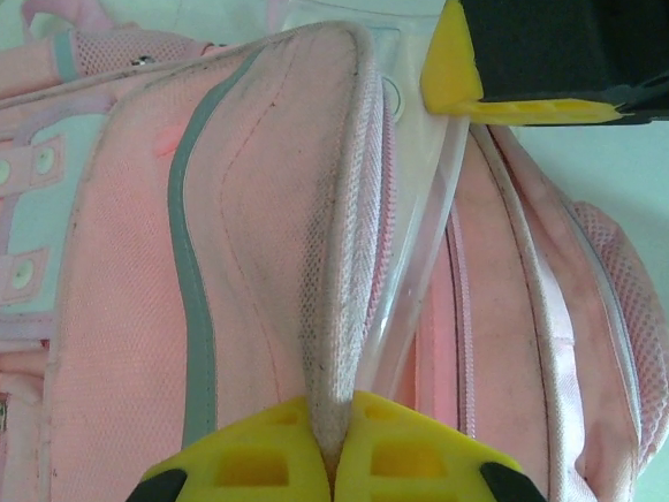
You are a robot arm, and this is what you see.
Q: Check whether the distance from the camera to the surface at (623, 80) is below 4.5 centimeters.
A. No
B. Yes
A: A.
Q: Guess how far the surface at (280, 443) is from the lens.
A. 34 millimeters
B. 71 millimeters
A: B.
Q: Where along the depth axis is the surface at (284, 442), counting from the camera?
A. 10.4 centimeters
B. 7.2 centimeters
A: B.
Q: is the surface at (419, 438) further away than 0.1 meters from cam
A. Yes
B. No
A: B.
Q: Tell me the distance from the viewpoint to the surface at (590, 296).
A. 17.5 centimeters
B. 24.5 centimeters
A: A.
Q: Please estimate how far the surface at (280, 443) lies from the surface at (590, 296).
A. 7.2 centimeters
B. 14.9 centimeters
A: B.
